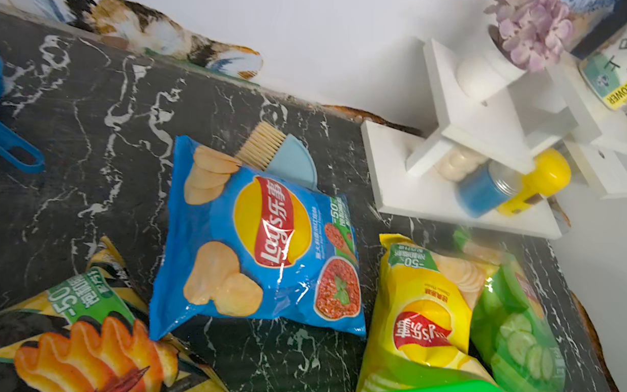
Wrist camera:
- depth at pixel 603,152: 56.8 cm
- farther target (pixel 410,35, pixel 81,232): pixel 410,35
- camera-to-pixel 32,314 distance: 22.9 cm
